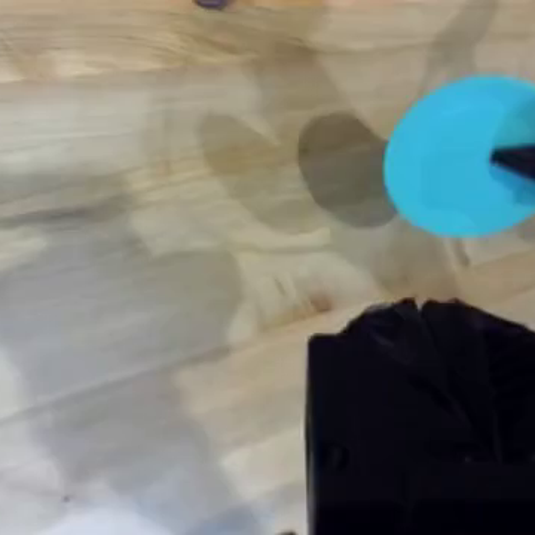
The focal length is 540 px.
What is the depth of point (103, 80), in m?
0.407
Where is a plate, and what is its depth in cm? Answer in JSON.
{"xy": [462, 156], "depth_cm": 34.6}
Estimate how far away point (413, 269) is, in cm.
52.9
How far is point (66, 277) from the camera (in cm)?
40.0
